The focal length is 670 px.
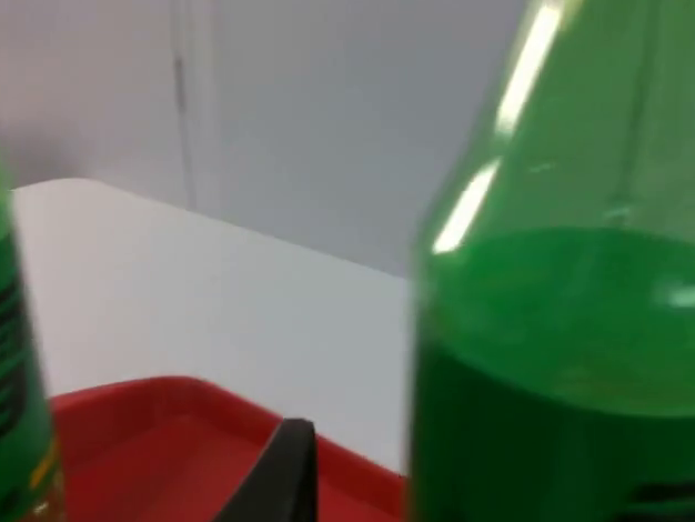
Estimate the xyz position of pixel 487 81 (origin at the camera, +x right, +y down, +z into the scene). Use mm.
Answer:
(84, -107, 411)

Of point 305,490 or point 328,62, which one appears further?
point 328,62

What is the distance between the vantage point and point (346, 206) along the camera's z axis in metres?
0.516

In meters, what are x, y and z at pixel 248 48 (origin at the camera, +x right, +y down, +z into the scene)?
(-0.077, -0.165, 0.534)

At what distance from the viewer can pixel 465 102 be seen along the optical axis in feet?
1.394

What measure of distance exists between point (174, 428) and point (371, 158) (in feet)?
0.803

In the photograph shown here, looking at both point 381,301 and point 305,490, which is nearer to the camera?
point 305,490

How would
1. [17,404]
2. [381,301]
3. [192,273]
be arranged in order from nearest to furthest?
1. [17,404]
2. [381,301]
3. [192,273]

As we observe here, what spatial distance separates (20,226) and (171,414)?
14.38 inches

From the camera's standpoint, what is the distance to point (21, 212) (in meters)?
0.650

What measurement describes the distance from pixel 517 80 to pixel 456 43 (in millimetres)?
46

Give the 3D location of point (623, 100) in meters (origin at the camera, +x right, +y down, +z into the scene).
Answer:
(0.145, -0.084, 0.362)

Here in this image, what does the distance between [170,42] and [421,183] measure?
27.5 centimetres

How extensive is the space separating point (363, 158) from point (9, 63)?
0.528 meters

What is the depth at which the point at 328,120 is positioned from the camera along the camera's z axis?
1.648 feet

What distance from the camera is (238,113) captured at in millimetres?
564

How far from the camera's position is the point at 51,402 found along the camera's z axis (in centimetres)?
31.1

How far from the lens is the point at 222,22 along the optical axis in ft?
1.784

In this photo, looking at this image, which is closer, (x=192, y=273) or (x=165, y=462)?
(x=165, y=462)

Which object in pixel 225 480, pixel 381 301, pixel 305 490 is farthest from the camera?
pixel 381 301

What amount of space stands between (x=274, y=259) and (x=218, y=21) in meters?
0.194

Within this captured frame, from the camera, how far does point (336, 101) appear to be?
0.492 meters

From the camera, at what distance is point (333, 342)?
0.414m
